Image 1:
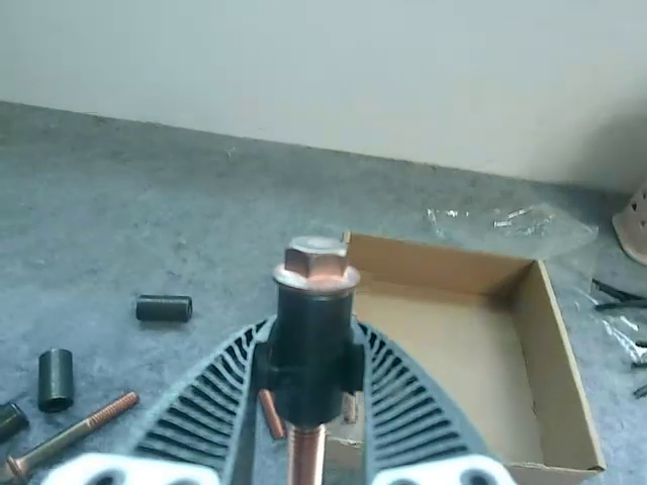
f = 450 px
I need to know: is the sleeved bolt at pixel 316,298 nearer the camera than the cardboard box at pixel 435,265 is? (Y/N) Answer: Y
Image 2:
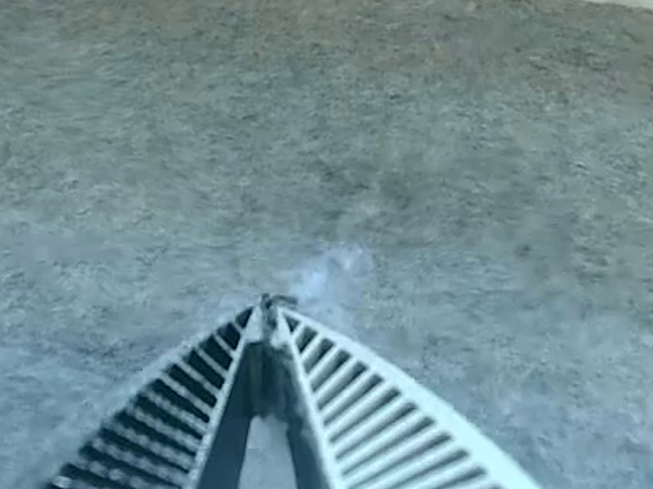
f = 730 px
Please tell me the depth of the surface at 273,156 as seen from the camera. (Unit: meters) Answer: Approximately 0.319 m.
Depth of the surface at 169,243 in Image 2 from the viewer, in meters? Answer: Close to 0.283 m.
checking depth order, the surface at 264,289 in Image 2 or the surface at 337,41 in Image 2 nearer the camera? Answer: Going with the surface at 264,289 in Image 2.
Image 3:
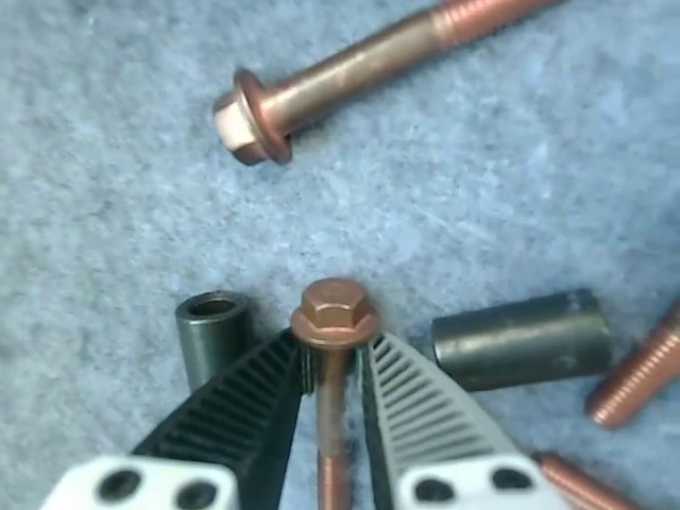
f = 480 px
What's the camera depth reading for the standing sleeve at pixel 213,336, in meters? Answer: It's 0.109 m away.
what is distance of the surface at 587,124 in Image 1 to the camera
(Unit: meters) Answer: Looks like 0.461 m.
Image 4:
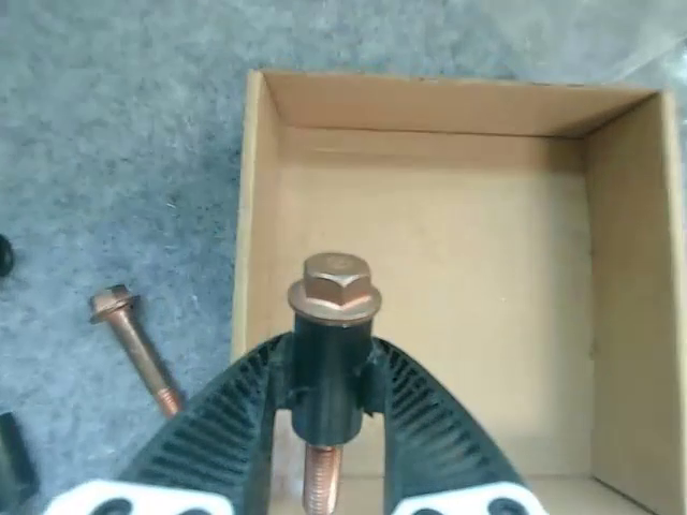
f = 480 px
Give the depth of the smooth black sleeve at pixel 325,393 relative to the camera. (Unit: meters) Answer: Roughly 0.110 m from the viewpoint.
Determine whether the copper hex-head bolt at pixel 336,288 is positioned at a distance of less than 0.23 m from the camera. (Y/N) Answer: Y
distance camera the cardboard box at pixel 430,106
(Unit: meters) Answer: Somewhere near 0.187 m.
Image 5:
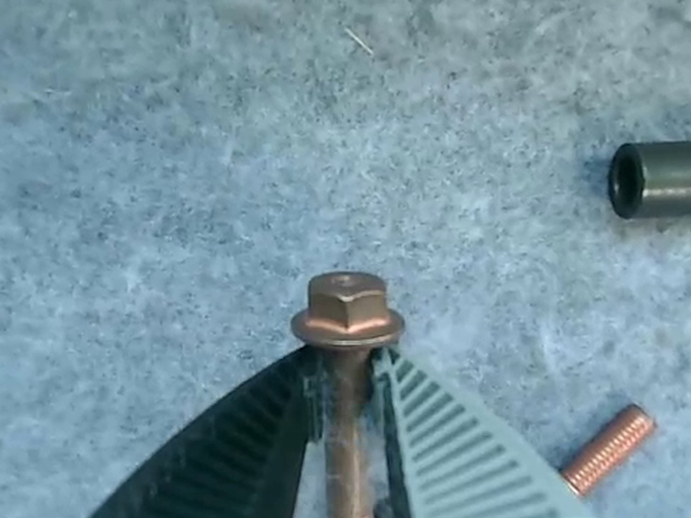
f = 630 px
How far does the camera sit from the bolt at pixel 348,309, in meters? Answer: Approximately 0.115 m.
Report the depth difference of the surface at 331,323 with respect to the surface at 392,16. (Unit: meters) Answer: -0.034 m.
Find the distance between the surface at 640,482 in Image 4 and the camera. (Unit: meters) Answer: Approximately 0.178 m.
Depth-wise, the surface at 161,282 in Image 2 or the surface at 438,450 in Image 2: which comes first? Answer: That would be the surface at 438,450 in Image 2.
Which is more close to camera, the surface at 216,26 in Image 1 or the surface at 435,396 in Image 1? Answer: It looks like the surface at 435,396 in Image 1 is nearer.
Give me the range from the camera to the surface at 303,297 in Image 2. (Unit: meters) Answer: Looks like 0.265 m.
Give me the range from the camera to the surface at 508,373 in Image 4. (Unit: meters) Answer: I'd estimate 0.208 m.
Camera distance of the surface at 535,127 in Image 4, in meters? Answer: The camera is 0.206 m from the surface at 535,127 in Image 4.
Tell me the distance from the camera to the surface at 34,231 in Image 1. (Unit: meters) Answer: It's 0.368 m away.
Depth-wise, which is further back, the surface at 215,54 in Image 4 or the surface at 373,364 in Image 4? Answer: That's the surface at 215,54 in Image 4.
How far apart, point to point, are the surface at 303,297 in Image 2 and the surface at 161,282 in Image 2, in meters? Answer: 0.053 m
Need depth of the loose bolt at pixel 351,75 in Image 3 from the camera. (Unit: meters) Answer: 0.088 m or so.
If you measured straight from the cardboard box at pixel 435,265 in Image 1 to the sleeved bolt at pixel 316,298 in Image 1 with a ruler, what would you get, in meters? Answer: I'd say 0.261 m.
